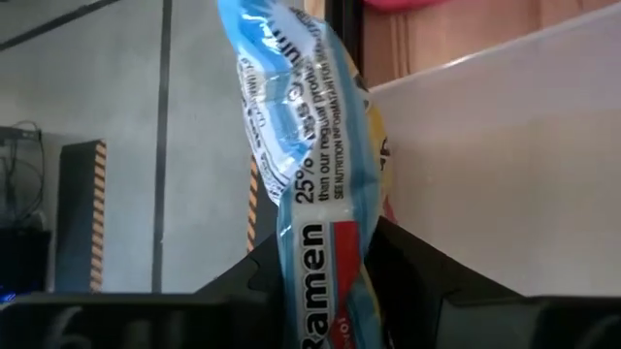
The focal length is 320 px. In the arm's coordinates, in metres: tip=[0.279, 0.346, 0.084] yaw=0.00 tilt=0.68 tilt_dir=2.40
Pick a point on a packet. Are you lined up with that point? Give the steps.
Packet: at (315, 132)
Going straight down, the gripper lands at: (407, 221)
Offset right in the image ~ 0.015 m (measured parallel to the ground, though from here the point appears left of the landing spot)
Offset up in the image ~ 0.025 m
Image right, in the arm's axes = (cos(yaw), sin(yaw)) = (cos(0.00), sin(0.00)) = (1.000, 0.000)
Image up, in the arm's axes = (-sin(yaw), cos(yaw)) = (0.000, 1.000)
Move = offset right * image right + offset up * image up = 0.015 * (1.000, 0.000) + 0.025 * (0.000, 1.000) = (0.015, 0.025) m
Goal = tip + move = (0.279, 0.346) + (0.015, 0.025) = (0.294, 0.371) m
Length of the move = sqrt(0.015**2 + 0.025**2) = 0.029 m
Lined up (within 0.02 m)? 0.029 >= 0.02, so no
